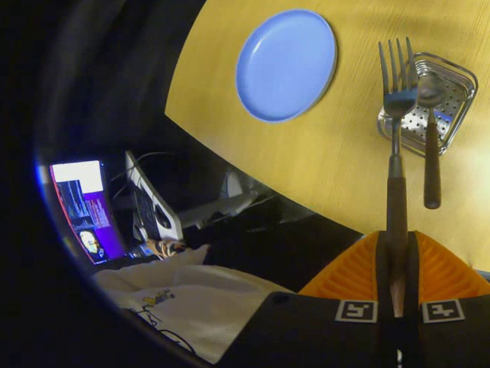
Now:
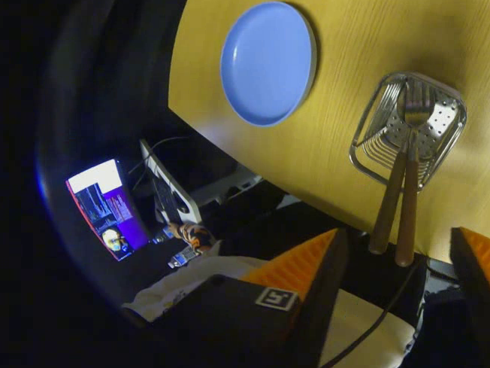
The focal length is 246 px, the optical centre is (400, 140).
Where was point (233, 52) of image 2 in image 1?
[251, 54]
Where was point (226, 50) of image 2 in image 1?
[244, 51]
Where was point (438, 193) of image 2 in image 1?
[445, 184]
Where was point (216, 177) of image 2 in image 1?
[195, 204]
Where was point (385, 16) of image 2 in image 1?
[398, 28]
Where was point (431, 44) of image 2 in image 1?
[437, 50]
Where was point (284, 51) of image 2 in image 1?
[304, 55]
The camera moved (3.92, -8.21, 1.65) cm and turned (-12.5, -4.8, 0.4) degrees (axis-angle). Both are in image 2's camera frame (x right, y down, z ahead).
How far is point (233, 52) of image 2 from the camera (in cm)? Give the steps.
In image 1: (251, 54)
Lens distortion: too large to triangulate
Depth: about 31.7 cm
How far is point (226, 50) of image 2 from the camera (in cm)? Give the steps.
In image 1: (244, 51)
Lens distortion: too large to triangulate
Depth: about 30.8 cm
